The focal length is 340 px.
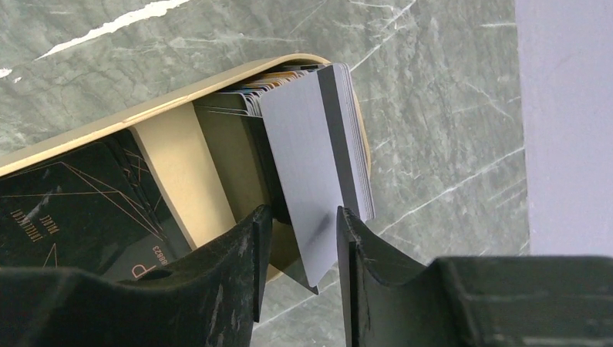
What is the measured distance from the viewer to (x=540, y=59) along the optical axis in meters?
0.340

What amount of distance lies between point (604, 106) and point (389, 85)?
240 mm

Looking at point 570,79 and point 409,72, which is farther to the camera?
point 570,79

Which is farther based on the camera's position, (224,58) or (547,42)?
(547,42)

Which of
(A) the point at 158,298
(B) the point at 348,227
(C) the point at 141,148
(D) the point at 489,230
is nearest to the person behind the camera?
(A) the point at 158,298

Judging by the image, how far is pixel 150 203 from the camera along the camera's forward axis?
0.533 ft

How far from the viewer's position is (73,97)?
0.147m

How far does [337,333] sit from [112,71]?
24.9 centimetres

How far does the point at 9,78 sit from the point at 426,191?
0.292 m

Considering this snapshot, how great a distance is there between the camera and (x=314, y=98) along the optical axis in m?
0.140

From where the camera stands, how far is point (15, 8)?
0.131 metres

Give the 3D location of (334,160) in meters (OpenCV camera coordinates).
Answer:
(0.013, -0.006, 0.151)

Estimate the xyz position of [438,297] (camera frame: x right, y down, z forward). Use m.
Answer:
(0.013, 0.012, 0.033)

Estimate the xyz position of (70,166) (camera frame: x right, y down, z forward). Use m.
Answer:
(-0.096, -0.003, 0.138)

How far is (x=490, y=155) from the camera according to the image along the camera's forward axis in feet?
1.183

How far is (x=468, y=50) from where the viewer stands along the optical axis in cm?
29.8

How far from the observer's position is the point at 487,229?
395 mm

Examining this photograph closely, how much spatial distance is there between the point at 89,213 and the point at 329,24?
0.553ft

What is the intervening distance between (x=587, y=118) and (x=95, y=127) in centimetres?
42.6

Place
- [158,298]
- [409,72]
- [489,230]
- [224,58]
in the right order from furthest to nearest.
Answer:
1. [489,230]
2. [409,72]
3. [224,58]
4. [158,298]

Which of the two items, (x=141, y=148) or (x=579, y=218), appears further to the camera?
(x=579, y=218)

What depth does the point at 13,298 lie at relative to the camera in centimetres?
3.2
